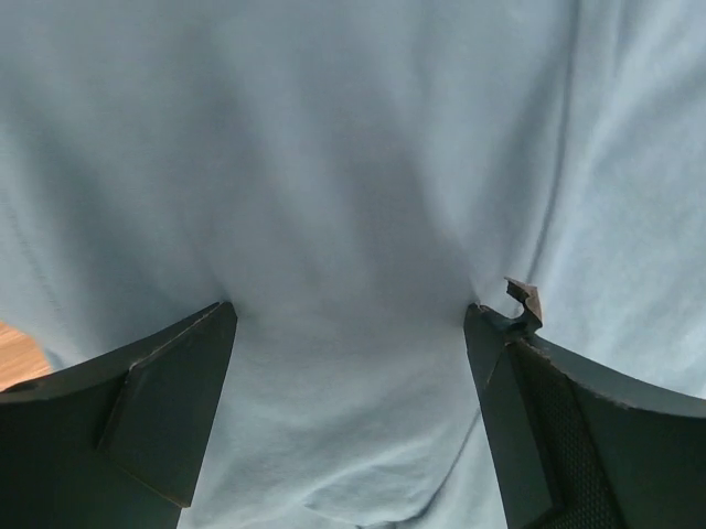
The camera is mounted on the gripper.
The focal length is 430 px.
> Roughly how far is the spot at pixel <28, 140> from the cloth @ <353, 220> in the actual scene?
10.2cm
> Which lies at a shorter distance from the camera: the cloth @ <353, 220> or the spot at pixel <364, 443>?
the cloth @ <353, 220>
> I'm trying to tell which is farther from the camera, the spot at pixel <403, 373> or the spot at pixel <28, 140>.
the spot at pixel <403, 373>
